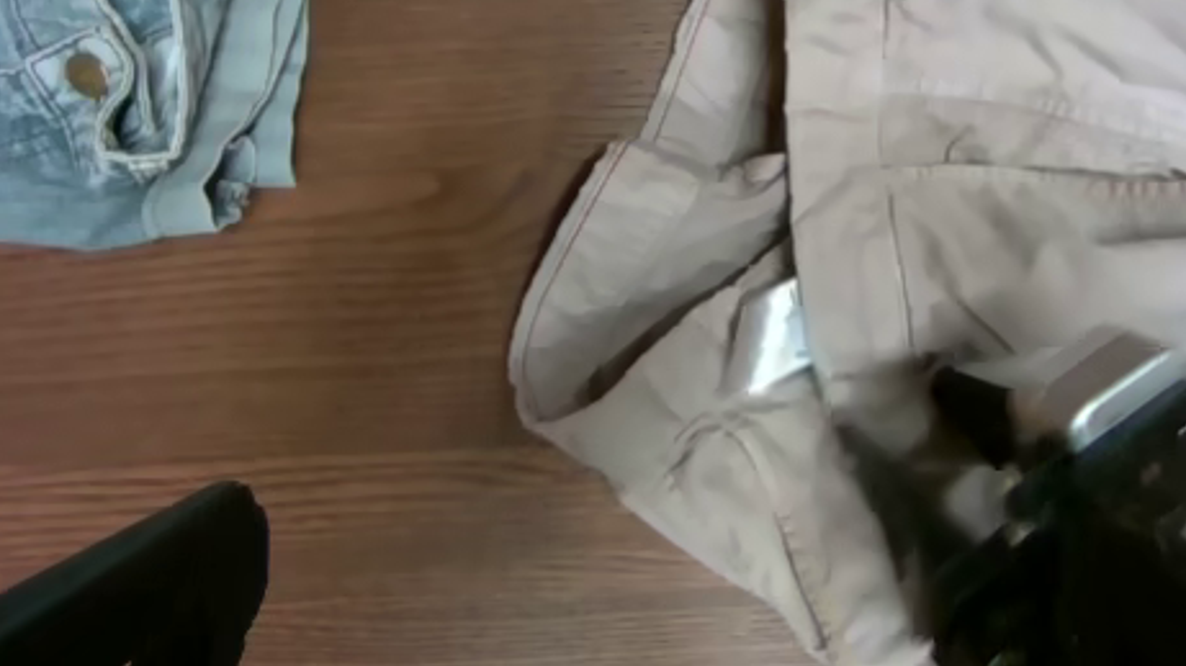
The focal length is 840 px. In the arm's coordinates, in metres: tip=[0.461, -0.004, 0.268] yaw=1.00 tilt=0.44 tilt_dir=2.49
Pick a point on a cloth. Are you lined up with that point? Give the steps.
Cloth: at (978, 132)
Going straight down, the gripper lands at: (643, 303)
Offset right in the picture ≈ 0.137 m
Offset up in the picture ≈ 0.074 m
Picture right, in the arm's axes = (cos(yaw), sin(yaw)) = (cos(1.00), sin(1.00)) = (0.540, 0.841)
Picture up, in the arm's axes = (-sin(yaw), cos(yaw)) = (-0.841, 0.540)
Move = offset right × picture right + offset up × picture up = 0.137 × (0.540, 0.841) + 0.074 × (-0.841, 0.540) = (0.012, 0.155) m
Target = tip + move = (0.461, -0.004) + (0.012, 0.155) = (0.473, 0.151) m
Distance to move = √(0.012² + 0.155²) = 0.155 m
Lined up (within 0.02 m)? 0.155 ≥ 0.02, so no
